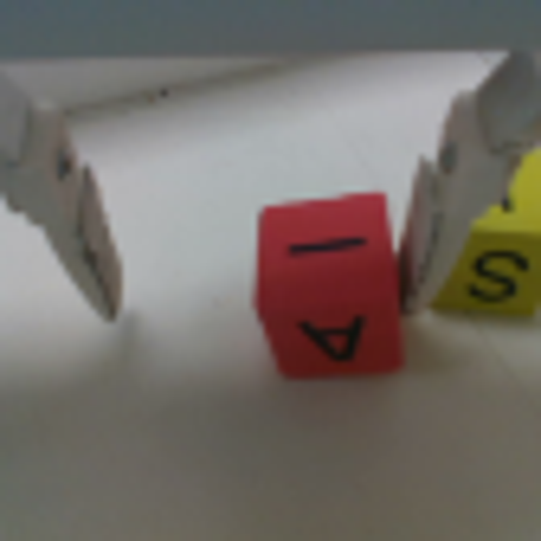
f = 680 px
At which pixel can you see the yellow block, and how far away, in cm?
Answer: (499, 260), 16.6 cm
